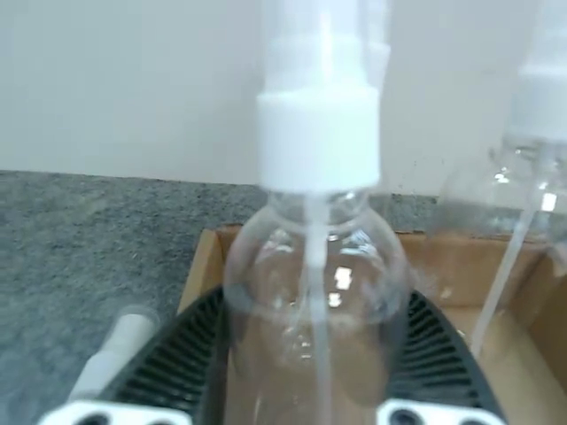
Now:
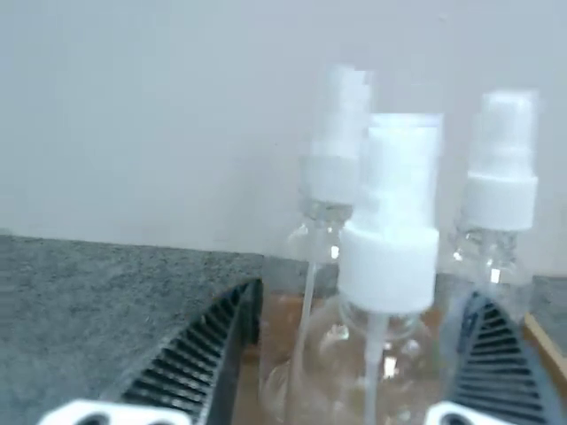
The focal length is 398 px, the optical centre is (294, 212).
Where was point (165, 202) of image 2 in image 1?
[149, 128]
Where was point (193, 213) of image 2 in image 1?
[182, 141]
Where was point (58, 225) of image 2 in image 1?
[34, 155]
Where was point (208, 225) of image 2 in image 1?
[199, 154]
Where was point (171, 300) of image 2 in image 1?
[161, 236]
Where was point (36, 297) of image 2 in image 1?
[12, 234]
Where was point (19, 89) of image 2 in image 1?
out of view
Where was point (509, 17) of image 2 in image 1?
out of view
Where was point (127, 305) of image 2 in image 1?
[112, 242]
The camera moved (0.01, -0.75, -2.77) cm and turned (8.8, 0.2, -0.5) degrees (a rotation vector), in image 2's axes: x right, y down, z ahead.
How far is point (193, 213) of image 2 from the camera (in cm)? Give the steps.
Same point in image 1: (182, 141)
Lens distortion: small
Corrected for the turn = (182, 141) rotated by (-8.8, -0.2, 0.5) degrees = (183, 202)
Disparity in y = 202 - 213 = -11 px
Pixels from centre = 202 - 212 = -10 px
Depth = (focal length × move down - pixels from centre × move ahead) / disparity = (398 × (-0.75) - (-10) × (-2.77)) / (-11) = (-298.5 - 27.7) / (-11) = -326.2 / (-11) = 29.7 cm
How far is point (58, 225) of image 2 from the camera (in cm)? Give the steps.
Same point in image 1: (34, 155)
Lens distortion: small
Corrected for the turn = (34, 155) rotated by (-8.8, -0.2, 0.5) degrees = (35, 214)
Disparity in x = 35 - 58 = -23 px
Pixels from centre = 35 - 294 = -259 px
Depth = (focal length × move right - pixels from centre × move ahead) / disparity = (398 × 0.01 - (-259) × (-2.77)) / (-23) = (3.98 - 717.43) / (-23) = -713.45 / (-23) = 31.0 cm
